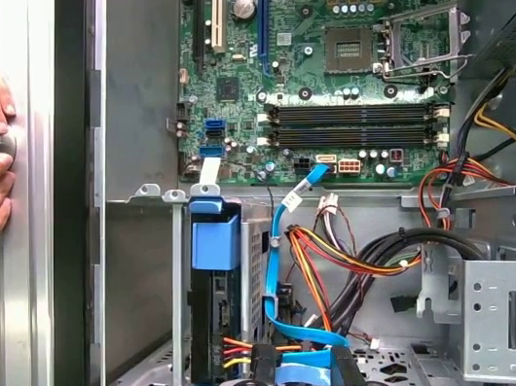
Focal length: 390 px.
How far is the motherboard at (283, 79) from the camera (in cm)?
35.3
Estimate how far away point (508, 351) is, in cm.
19.0
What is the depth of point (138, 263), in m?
0.300
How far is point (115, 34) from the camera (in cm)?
27.2
